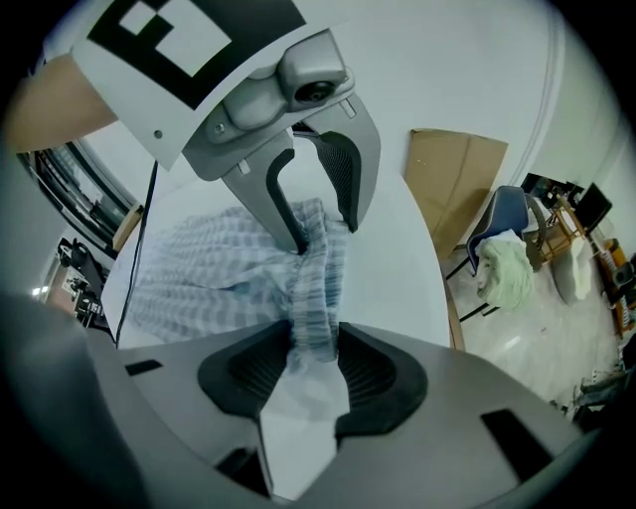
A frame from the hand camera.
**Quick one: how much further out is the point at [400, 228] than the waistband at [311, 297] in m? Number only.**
0.035

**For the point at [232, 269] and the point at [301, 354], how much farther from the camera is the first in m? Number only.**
0.039

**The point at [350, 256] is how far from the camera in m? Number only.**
0.139

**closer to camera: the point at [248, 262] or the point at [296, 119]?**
point at [296, 119]

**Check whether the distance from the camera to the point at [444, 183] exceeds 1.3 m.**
No.

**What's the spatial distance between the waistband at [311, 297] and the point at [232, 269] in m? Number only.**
0.090

